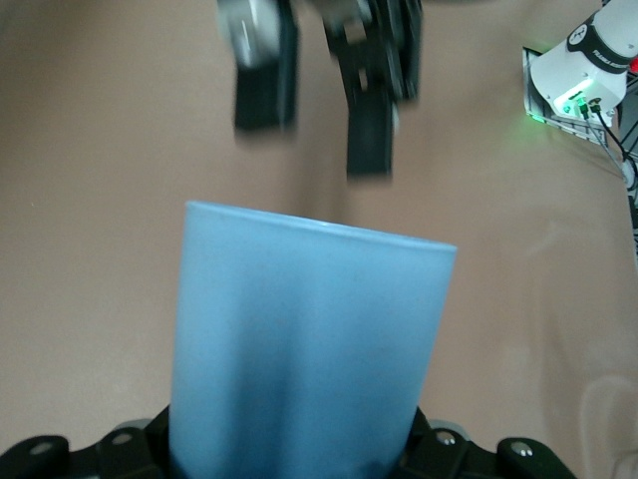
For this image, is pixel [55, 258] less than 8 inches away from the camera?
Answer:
no
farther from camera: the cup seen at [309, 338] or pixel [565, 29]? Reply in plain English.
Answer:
Looking at the cup seen at [309, 338] and pixel [565, 29], the one further back is pixel [565, 29].
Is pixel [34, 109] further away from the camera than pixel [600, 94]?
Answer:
no
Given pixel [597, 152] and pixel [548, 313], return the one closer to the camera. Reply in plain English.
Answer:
Measured from the camera, the closer of pixel [597, 152] and pixel [548, 313] is pixel [548, 313].
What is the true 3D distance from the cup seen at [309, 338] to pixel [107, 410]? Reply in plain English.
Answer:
Straight-line distance, the cup seen at [309, 338] to pixel [107, 410]: 17.9 inches.
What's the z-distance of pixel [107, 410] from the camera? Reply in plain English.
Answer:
The camera sees pixel [107, 410] at a depth of 17.2 inches.
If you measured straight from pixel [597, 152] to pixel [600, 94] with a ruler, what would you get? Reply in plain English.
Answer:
From pixel [597, 152] to pixel [600, 94] it is 7.6 inches.
